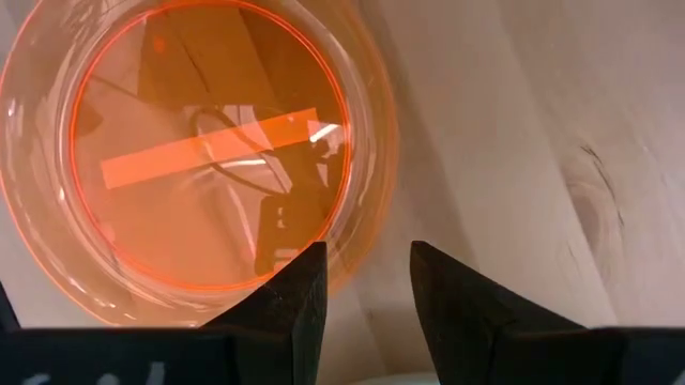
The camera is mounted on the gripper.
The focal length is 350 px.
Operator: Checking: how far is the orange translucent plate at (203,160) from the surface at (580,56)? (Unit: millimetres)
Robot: around 153 millimetres
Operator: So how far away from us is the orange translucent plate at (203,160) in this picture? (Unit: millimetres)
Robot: around 141 millimetres
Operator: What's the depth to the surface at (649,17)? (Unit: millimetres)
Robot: around 130 millimetres
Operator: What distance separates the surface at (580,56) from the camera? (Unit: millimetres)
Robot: around 132 millimetres
